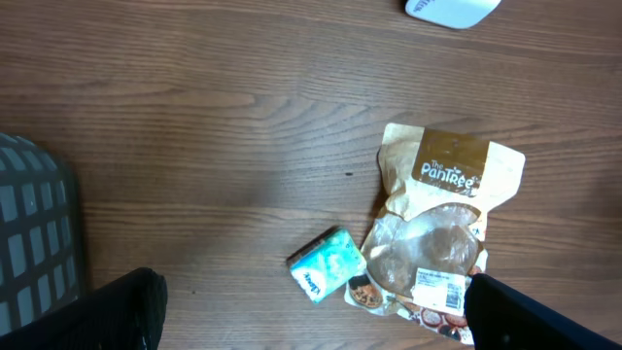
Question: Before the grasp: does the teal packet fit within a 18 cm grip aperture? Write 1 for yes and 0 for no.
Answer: 1

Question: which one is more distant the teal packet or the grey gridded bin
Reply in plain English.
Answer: Between the teal packet and the grey gridded bin, the one lying at greater depth is the teal packet.

